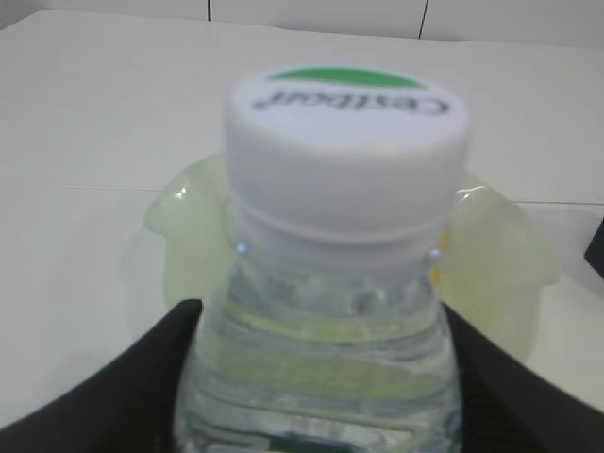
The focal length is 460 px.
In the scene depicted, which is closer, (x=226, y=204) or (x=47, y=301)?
(x=47, y=301)

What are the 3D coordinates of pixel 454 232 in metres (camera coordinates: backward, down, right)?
(-0.309, 0.014, 0.101)

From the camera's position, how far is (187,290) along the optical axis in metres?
0.22

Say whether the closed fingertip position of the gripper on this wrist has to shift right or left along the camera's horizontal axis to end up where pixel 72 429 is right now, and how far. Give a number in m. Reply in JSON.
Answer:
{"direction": "left", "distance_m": 0.035}

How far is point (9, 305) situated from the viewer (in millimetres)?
260

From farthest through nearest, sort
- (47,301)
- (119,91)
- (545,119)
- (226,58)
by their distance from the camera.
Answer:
(226,58), (545,119), (119,91), (47,301)

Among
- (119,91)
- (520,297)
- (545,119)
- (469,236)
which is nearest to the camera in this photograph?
(520,297)

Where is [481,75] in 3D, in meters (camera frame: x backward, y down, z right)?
(-0.717, -0.207, 0.275)

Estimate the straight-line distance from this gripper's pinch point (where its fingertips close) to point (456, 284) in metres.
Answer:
0.19

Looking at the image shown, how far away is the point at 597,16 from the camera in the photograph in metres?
0.91

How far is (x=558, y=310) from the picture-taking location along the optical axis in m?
0.29

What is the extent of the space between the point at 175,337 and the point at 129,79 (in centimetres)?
55.3

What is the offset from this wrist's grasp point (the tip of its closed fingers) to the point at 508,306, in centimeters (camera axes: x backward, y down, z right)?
(-12.4, 1.8, 10.5)

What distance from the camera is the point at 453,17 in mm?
892

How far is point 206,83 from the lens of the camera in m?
0.59

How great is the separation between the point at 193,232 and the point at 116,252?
0.241ft

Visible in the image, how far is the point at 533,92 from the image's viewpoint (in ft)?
2.20

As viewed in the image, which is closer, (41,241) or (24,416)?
(24,416)

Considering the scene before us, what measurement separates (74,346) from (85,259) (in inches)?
2.86

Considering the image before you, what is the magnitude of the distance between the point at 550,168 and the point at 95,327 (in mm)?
433

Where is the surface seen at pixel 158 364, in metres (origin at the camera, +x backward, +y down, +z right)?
(-0.086, 0.028, -0.027)

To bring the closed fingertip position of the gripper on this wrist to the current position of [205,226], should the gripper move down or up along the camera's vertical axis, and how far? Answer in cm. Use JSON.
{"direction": "up", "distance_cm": 2.2}

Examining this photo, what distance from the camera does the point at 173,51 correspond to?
695mm

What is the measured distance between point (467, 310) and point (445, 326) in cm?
18.0

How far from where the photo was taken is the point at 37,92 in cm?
52.2

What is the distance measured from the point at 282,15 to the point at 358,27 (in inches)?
5.73

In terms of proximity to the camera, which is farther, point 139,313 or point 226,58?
point 226,58
